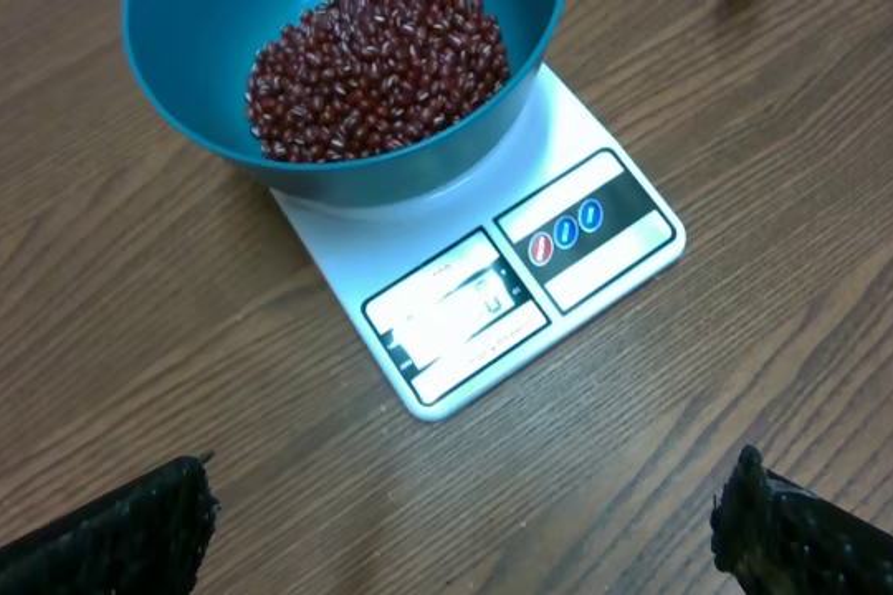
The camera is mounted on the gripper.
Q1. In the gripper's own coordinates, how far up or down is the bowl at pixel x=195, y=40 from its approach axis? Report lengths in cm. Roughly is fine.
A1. Move the gripper 7 centimeters up.

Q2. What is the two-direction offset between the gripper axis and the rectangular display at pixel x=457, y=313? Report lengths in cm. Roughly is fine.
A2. You'd move 1 centimeter left and 4 centimeters down.

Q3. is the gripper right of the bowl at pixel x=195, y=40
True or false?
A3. true

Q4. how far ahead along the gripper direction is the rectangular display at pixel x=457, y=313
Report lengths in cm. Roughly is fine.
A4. Something like 14 centimeters.

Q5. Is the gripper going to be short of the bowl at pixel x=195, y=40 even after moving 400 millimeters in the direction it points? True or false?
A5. false

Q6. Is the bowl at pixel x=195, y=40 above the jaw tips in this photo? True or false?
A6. True.

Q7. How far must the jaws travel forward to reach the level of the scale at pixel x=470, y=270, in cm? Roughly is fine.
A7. Something like 16 centimeters.

